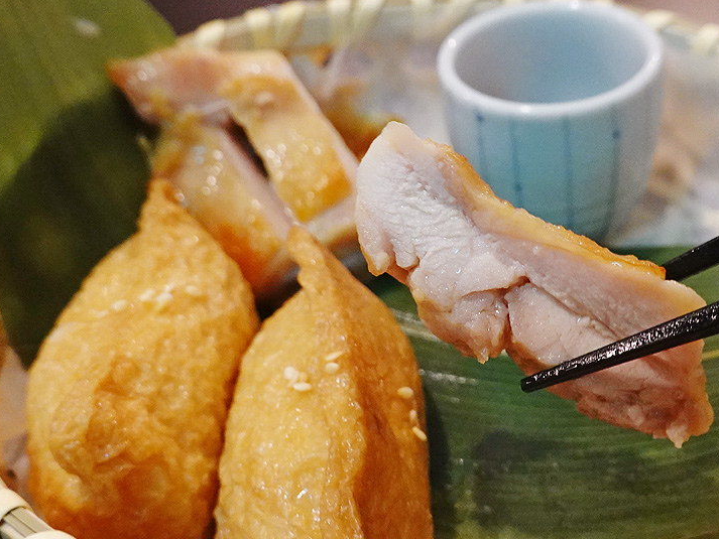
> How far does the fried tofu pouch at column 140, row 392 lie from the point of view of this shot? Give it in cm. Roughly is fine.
24
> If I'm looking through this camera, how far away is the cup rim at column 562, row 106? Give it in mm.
291
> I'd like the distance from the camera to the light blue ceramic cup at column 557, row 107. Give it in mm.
290
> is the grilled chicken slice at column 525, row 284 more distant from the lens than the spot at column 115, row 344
Nope.
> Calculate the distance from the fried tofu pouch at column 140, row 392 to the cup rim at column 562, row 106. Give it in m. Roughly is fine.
0.13
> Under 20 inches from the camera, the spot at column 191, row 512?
Yep.
